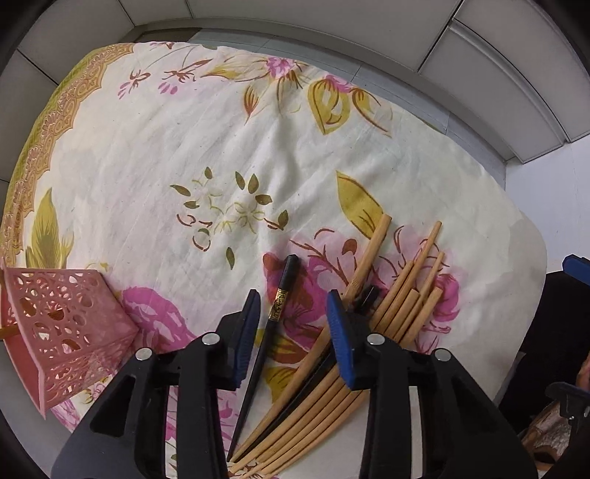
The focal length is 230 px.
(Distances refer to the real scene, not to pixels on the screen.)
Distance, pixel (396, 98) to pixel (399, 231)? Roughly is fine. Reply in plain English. A straight line from pixel (396, 98) to pixel (399, 231) would be 55 cm long.
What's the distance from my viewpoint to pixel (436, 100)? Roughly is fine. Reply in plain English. Relative to the camera, pixel (436, 100) sits at a depth of 47 cm.
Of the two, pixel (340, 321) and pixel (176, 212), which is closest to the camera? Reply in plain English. From the camera's viewpoint, the closer of pixel (340, 321) and pixel (176, 212) is pixel (340, 321).
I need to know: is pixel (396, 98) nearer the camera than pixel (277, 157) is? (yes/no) no
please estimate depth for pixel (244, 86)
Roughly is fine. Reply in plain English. The camera is separated from pixel (244, 86) by 15 cm.
